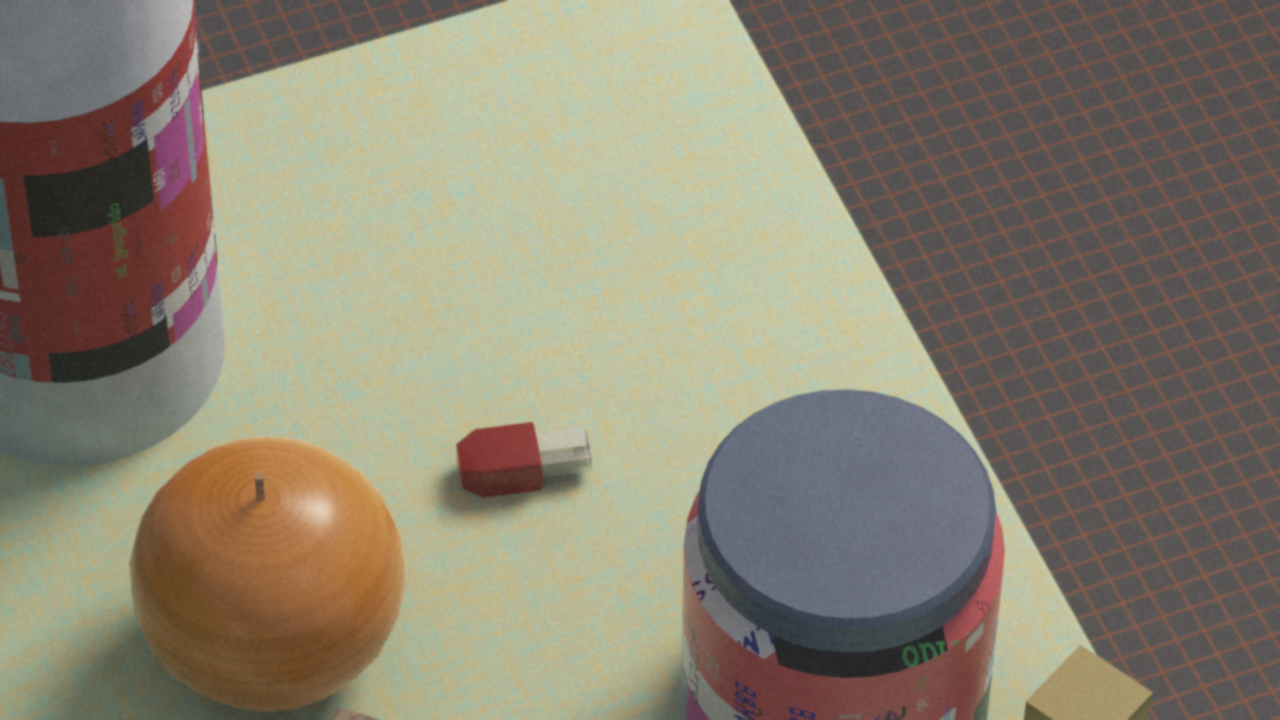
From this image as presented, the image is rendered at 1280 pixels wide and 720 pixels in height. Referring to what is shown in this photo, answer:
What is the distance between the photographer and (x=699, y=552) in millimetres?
1365

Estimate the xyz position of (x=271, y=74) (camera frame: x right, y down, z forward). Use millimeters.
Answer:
(-116, -90, 1579)

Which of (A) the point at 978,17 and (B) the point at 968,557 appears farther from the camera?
(A) the point at 978,17

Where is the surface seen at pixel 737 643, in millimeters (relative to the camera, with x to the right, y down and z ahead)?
(26, 77, 1352)

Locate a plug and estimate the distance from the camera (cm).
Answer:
(519, 458), 146.8 cm

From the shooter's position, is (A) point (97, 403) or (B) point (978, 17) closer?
(A) point (97, 403)

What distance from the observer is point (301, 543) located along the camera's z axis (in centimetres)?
138.0

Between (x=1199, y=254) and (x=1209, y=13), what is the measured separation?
0.582ft

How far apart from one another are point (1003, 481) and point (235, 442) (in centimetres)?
124.6

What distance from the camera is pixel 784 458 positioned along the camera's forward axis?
1.365 m

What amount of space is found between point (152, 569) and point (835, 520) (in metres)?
0.193

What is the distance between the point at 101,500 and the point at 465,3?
1375 mm

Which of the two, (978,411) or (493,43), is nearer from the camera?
(493,43)

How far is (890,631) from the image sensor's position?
1.336 meters

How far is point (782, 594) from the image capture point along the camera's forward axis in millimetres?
1337

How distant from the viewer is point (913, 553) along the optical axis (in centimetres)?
134.5

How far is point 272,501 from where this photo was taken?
54.55 inches

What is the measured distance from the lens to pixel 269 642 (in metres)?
1.380
